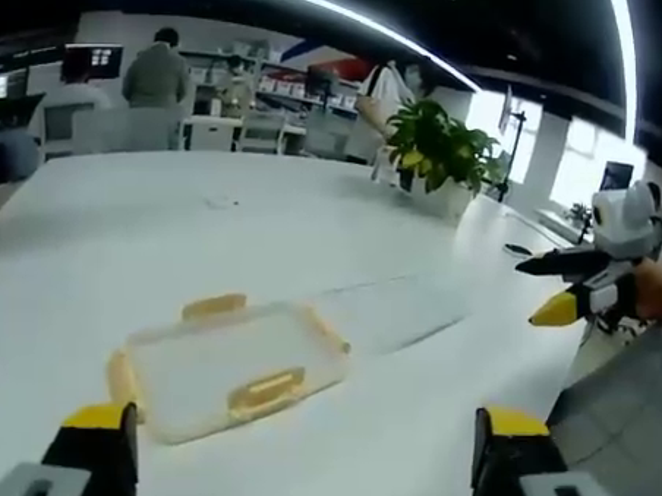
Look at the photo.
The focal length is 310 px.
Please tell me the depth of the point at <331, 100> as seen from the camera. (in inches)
The point at <331, 100> sits about 184.2 inches away.

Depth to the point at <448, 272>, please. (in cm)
51.6 centimetres or so.

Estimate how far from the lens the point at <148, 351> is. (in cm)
Roughly 21.4 centimetres.

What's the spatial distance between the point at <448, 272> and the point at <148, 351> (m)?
Just about 0.471 metres.

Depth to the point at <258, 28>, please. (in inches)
Estimated at 162.9 inches.

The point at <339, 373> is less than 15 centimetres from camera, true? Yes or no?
No

